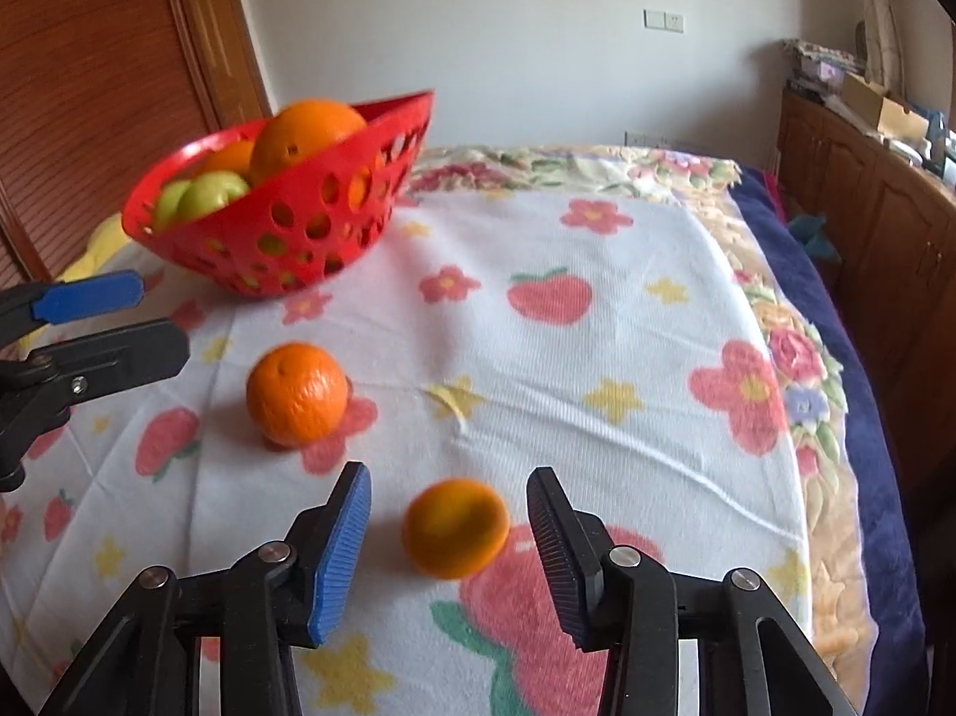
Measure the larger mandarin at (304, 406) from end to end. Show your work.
Physical size: about 4.5 cm
Opposite edges: (272, 349), (323, 441)
Size in the image = sqrt((323 - 272)^2 + (441 - 349)^2) = 105 px
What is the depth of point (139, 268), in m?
0.377
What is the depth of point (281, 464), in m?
0.178
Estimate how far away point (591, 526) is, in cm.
8.7
